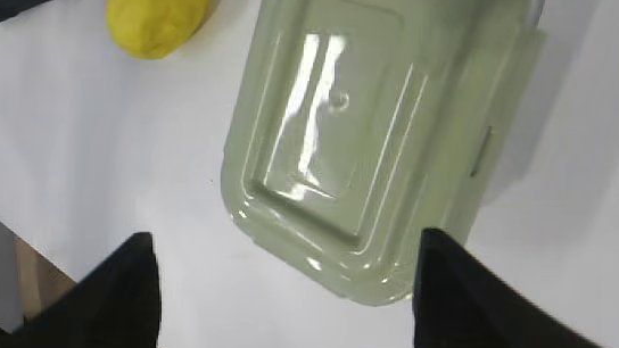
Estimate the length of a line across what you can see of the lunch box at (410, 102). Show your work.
Physical size ≈ 10.7 cm
Edges: (253, 41), (504, 139)
Size in the image = √((504 - 253)² + (139 - 41)²) = 269 px
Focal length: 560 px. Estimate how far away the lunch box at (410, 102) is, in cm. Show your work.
Distance from the camera = focal length · physical size / size in the image = 560 · 10.7 / 269 = 22.3 cm
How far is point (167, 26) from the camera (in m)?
0.302
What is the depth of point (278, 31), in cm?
22.6
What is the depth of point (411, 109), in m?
0.196
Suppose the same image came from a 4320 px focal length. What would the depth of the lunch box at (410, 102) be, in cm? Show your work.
Distance from the camera = focal length · physical size / size in the image = 4320 · 10.7 / 269 = 171.8 cm
